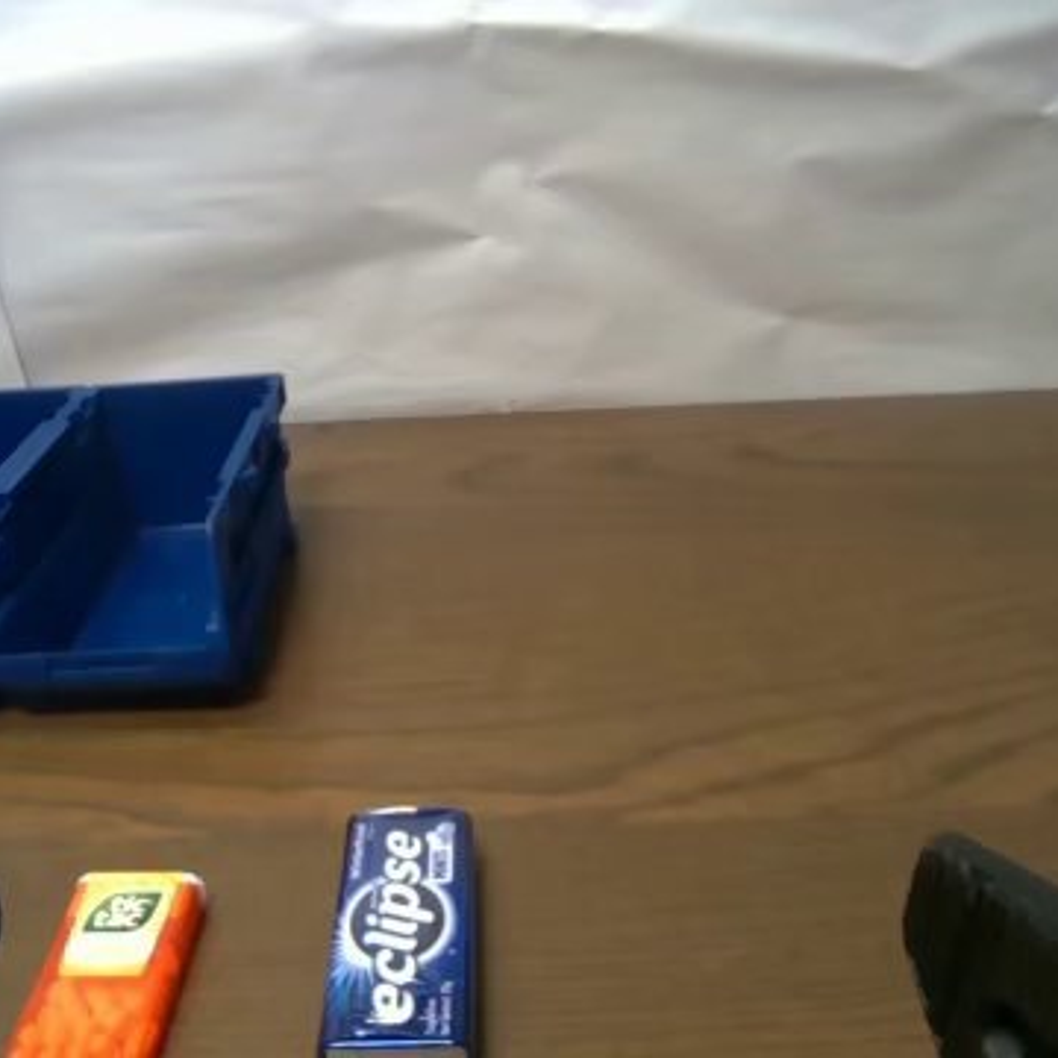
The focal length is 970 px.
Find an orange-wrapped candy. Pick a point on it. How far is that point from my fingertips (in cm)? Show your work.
Where the fingertips would meet: at (462, 834), depth ≈ 9.9 cm
Orange-wrapped candy: at (107, 985), depth ≈ 25.8 cm
Ahead = object depth - fingertip depth = 25.8 - 9.9 = 15.9 cm
Right of the fingertips ≈ -9.5 cm
Down from the fingertips ≈ 9.0 cm
Straight-line distance = √(ahead² + right² + down²) = √(15.9² + (-9.5)² + 9.0²) = 20.6 cm
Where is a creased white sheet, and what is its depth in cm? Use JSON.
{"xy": [448, 204], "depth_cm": 53.5}
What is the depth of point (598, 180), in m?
0.527
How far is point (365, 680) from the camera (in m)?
0.393
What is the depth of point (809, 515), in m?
0.486
